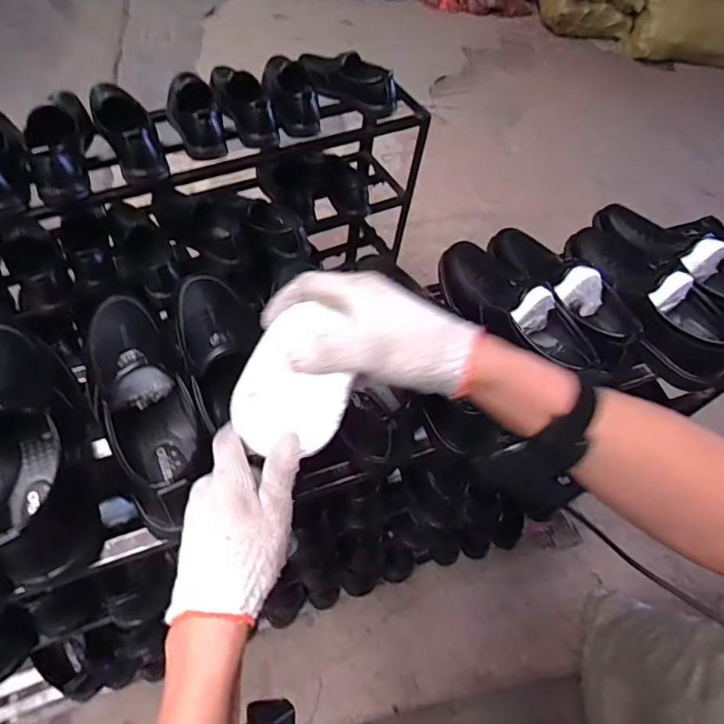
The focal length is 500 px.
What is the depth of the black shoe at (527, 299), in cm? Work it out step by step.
Edge pixels: (438, 266), (600, 362)
Real size across the view: about 24.0 cm
Size in the image = sqrt((600 - 438)^2 + (362 - 266)^2) = 188 px
Distance from the camera = focal length * real size / size in the image = 500 * 24.0 / 188 = 63.8 cm
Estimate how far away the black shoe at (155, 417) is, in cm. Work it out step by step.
Edge pixels: (97, 306), (181, 529)
Real size across the view: about 24.8 cm
Size in the image = sqrt((181 - 97)^2 + (529 - 306)^2) = 238 px
Distance from the camera = focal length * real size / size in the image = 500 * 24.8 / 238 = 52.1 cm
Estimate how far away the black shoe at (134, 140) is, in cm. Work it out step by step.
Edge pixels: (102, 82), (156, 182)
Real size across the view: about 21.2 cm
Size in the image = sqrt((156 - 102)^2 + (182 - 82)^2) = 114 px
Distance from the camera = focal length * real size / size in the image = 500 * 21.2 / 114 = 93.0 cm
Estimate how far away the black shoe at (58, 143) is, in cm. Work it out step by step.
Edge pixels: (51, 100), (73, 205)
Real size across the view: about 19.6 cm
Size in the image = sqrt((73 - 51)^2 + (205 - 100)^2) = 107 px
Distance from the camera = focal length * real size / size in the image = 500 * 19.6 / 107 = 91.6 cm
